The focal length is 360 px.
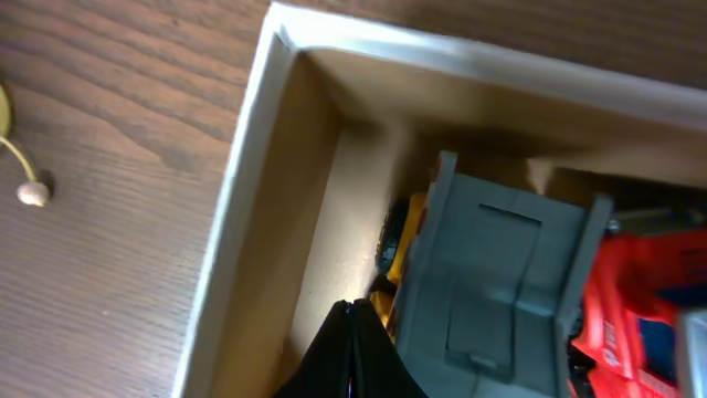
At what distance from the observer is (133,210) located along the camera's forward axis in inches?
7.08

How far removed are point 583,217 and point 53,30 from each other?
0.806ft

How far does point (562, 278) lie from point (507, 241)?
17mm

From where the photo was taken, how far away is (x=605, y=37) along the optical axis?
6.06 inches

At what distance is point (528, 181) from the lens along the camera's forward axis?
6.27 inches

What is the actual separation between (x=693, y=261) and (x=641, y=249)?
0.039 feet

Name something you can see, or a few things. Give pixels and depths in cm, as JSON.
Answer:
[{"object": "red toy", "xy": [619, 299], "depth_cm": 11.1}]

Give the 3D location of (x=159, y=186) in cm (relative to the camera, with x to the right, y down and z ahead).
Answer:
(-9.5, -0.6, 17.8)

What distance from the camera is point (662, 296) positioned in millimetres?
102

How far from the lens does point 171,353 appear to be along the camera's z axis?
181mm

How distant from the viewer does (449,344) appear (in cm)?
9.4

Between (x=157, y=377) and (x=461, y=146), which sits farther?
(x=157, y=377)

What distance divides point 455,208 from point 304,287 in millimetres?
98

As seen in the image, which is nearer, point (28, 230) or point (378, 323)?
point (378, 323)

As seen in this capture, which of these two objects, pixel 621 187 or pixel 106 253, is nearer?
pixel 621 187

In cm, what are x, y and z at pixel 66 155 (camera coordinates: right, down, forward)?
(-14.5, -2.2, 18.2)

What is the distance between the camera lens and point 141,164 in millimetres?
178

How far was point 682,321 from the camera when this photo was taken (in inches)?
3.69
